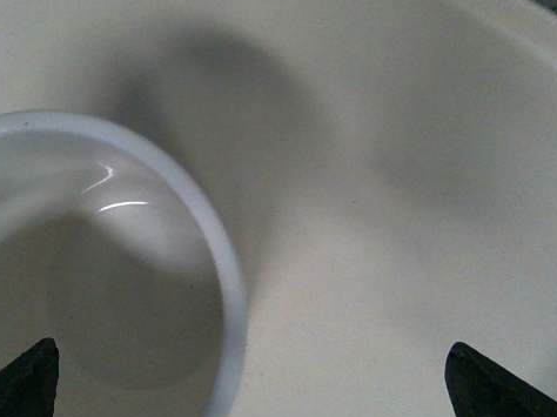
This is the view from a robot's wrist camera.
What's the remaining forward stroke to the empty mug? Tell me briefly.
About 6.0 cm, forward only.
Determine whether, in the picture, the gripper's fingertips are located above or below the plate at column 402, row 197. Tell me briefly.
In the picture, the gripper's fingertips are below the plate at column 402, row 197.
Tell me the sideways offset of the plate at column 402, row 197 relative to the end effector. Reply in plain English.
6.0 cm to the right to line up with the plate.
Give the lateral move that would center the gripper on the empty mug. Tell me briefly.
Probably 7.2 cm to the left.
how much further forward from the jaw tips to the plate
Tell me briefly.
Roughly 8.0 cm ahead of the tips.
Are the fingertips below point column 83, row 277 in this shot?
Yes.
